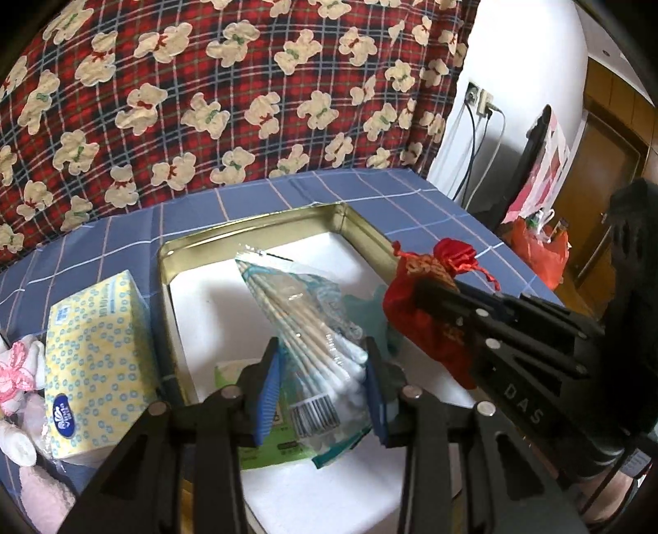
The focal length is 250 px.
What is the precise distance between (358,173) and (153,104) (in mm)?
392

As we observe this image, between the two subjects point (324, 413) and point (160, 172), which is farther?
point (160, 172)

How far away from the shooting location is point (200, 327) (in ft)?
0.598

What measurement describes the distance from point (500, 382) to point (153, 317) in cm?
25.0

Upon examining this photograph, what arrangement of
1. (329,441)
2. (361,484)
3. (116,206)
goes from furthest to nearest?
(116,206) > (361,484) > (329,441)

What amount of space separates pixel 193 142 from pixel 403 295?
13.68 inches

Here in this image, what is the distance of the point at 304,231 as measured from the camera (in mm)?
269

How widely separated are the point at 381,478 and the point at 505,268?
0.356 metres

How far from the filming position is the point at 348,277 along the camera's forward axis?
0.247m

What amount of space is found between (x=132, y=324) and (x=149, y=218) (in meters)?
0.231

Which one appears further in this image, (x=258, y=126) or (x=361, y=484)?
(x=258, y=126)

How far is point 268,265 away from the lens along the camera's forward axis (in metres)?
0.144

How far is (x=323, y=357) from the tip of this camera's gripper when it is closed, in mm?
28

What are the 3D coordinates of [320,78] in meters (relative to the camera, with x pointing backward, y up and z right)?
(-0.309, 0.327, -0.002)

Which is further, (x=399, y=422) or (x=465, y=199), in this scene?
(x=465, y=199)

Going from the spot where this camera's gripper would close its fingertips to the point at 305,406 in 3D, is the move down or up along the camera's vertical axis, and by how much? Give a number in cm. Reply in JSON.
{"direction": "down", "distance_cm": 1.8}

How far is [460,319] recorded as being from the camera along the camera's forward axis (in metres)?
0.114

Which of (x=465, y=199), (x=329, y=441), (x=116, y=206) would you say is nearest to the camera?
(x=329, y=441)

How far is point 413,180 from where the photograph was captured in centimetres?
50.0

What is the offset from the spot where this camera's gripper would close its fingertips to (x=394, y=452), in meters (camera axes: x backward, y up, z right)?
(-0.010, -0.085, 0.051)

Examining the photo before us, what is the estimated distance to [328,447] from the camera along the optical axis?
94 millimetres

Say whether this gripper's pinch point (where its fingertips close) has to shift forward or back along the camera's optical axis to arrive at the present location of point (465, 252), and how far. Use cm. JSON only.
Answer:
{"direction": "forward", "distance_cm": 3.2}

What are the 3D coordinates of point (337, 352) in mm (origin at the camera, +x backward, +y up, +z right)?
(-103, -30, 7)

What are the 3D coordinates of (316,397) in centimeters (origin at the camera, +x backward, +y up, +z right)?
(-9.4, -4.7, -0.2)

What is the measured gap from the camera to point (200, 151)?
308 millimetres

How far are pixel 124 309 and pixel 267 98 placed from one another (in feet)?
1.131

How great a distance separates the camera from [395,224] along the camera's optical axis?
0.355m
